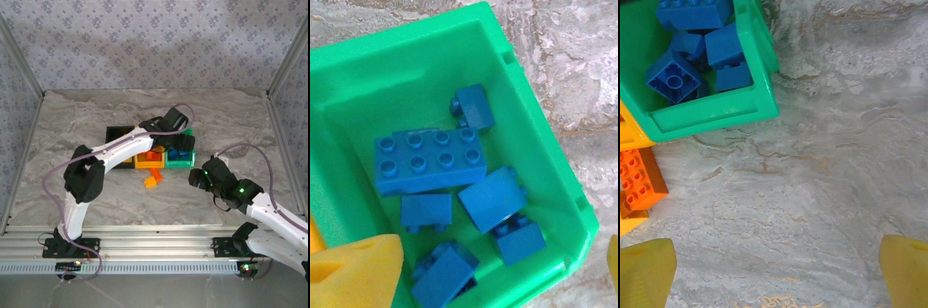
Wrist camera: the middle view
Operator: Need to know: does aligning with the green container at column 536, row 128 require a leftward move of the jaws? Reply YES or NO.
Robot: NO
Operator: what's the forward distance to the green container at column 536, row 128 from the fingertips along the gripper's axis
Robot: About 0.060 m, forward only.
